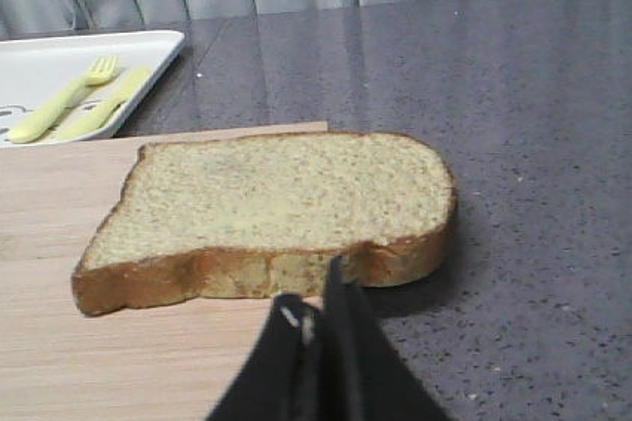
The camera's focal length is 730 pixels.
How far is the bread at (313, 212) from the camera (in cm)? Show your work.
Actual size ≈ 14.1 cm
Edge pixels: (96, 232), (456, 199)
Apparent size = √((456 - 96)² + (232 - 199)²) = 362 px
Depth = focal length · actual size / apparent size = 730 · 14.1 / 362 = 28.4 cm
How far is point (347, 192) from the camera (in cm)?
29.7
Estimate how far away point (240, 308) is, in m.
0.262
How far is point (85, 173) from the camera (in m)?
0.382
